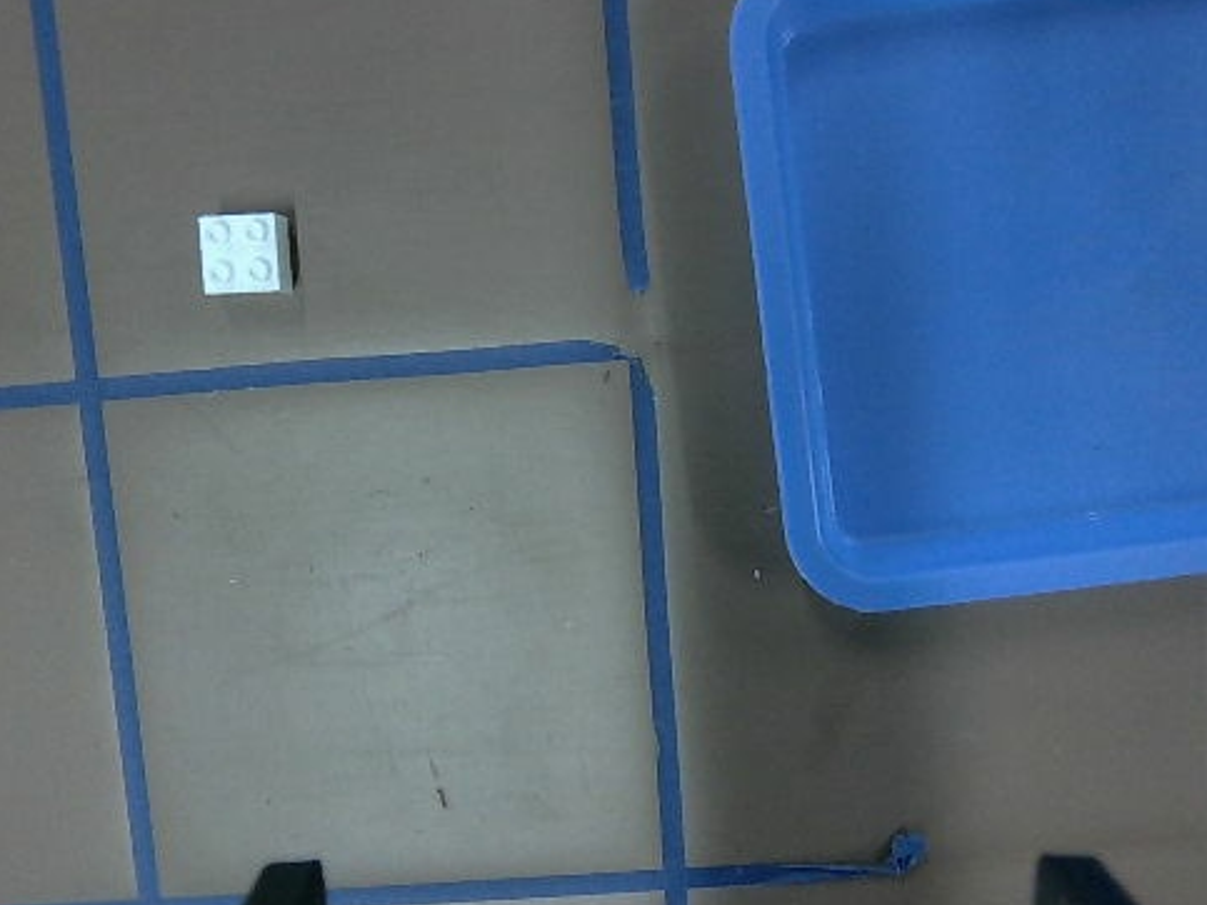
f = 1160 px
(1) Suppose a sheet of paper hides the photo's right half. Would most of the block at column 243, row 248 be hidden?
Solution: no
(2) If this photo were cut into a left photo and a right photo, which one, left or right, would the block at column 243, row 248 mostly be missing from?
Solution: right
